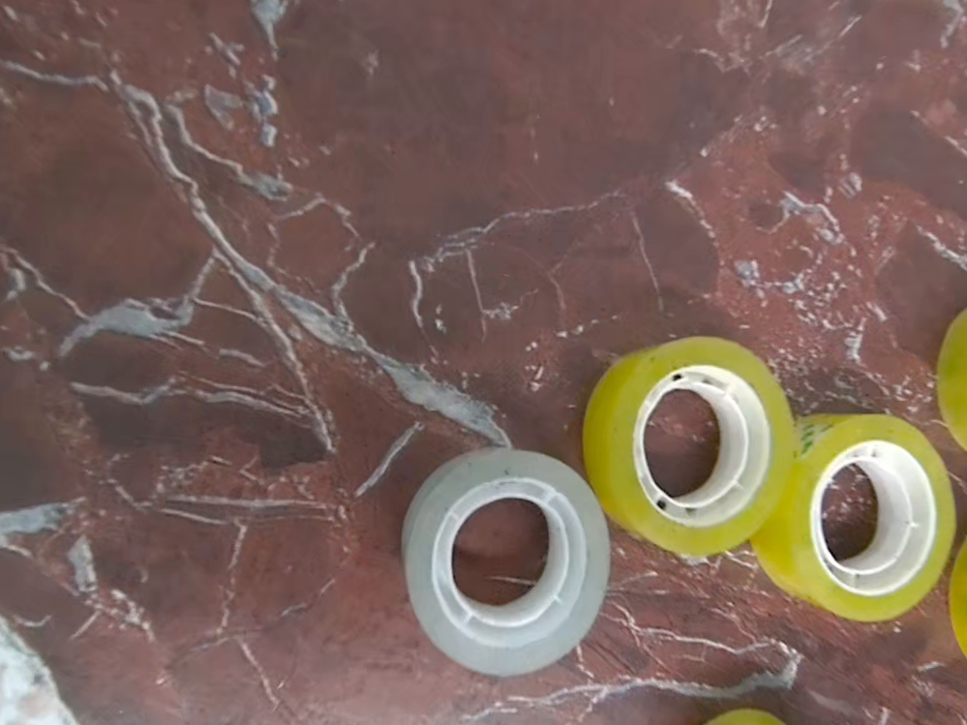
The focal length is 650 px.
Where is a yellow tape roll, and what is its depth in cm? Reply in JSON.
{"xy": [700, 523], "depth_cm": 15.4}
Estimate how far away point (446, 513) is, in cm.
14.2
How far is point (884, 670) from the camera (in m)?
0.182
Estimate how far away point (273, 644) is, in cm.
15.1
